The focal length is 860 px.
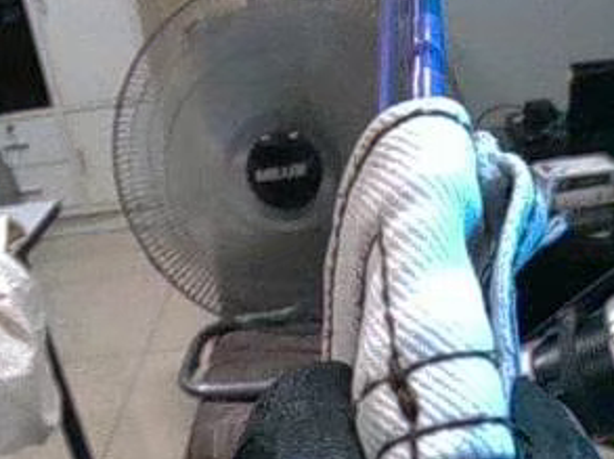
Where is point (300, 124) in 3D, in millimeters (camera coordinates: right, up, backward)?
(-6, 125, -1066)

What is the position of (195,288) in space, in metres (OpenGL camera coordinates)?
(-0.148, -0.080, -1.154)

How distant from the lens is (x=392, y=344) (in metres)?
0.07

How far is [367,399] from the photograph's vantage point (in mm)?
71

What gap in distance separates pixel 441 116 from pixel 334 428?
3.3cm

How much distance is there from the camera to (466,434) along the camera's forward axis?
6.5 cm

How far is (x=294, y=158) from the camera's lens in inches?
41.94

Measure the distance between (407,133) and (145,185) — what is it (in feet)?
3.45

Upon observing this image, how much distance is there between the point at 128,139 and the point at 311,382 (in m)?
1.06

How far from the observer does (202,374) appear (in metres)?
1.19

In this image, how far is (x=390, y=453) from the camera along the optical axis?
0.07 m

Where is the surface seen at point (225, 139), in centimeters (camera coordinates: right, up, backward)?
(-9.9, 10.9, -108.1)

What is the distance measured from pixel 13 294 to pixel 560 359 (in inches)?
24.56

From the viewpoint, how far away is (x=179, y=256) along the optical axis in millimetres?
1137

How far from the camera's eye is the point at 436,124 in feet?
0.28

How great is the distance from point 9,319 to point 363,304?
2.724 ft

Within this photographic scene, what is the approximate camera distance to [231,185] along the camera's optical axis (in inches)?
42.97
